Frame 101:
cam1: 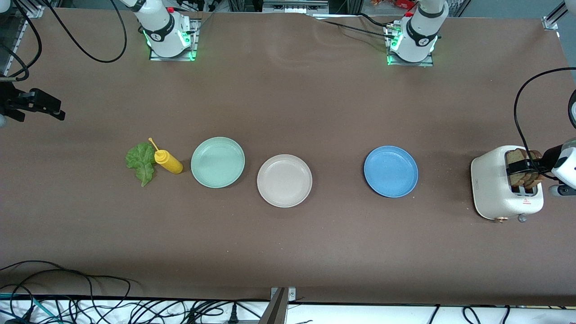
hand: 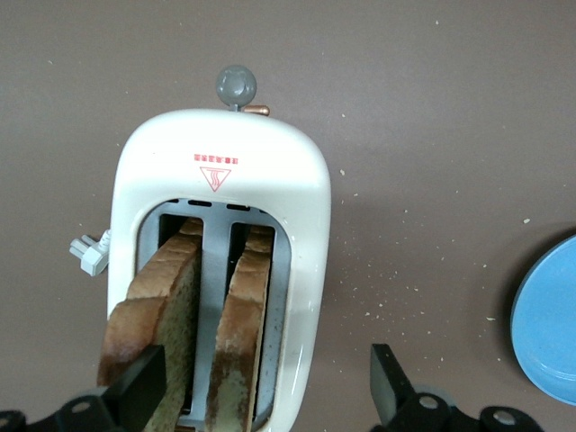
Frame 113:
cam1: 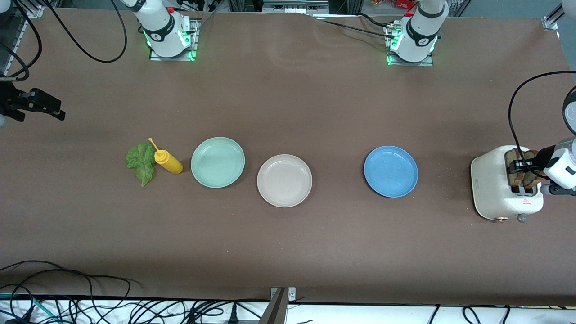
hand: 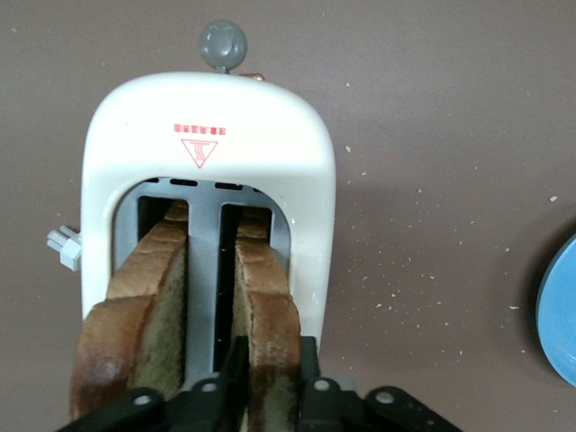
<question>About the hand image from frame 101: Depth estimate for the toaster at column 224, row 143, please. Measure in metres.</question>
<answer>0.186 m</answer>
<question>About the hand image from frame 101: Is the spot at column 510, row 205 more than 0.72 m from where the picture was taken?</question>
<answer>No</answer>
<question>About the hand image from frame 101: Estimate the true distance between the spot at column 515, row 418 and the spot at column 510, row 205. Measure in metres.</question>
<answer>0.313 m</answer>
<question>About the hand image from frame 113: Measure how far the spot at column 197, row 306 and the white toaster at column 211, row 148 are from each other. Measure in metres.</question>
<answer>0.082 m</answer>
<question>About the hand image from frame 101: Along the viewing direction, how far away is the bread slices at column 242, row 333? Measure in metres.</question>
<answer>0.145 m</answer>
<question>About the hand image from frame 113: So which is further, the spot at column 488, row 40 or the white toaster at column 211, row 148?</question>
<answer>The spot at column 488, row 40</answer>
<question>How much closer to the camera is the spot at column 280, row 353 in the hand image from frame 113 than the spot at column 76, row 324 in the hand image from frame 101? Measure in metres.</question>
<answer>0.250 m</answer>
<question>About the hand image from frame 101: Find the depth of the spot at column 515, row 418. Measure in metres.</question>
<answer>0.092 m</answer>
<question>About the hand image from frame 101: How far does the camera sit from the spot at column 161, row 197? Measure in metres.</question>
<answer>0.191 m</answer>
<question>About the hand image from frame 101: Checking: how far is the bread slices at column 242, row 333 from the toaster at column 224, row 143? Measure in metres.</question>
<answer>0.098 m</answer>
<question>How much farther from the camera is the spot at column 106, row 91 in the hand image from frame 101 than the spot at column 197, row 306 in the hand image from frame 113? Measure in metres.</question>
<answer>0.144 m</answer>
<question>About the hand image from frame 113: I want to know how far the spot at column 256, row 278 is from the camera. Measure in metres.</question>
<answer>0.158 m</answer>
